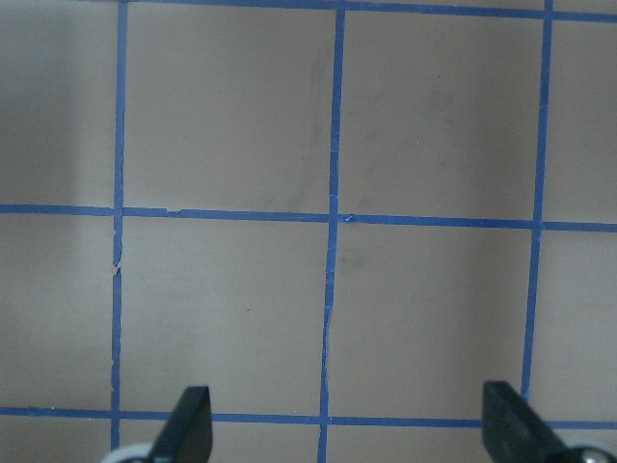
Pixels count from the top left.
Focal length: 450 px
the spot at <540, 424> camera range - 12 cm.
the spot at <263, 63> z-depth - 50 cm.
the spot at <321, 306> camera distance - 52 cm.
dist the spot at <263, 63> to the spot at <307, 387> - 37 cm.
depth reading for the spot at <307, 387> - 52 cm.
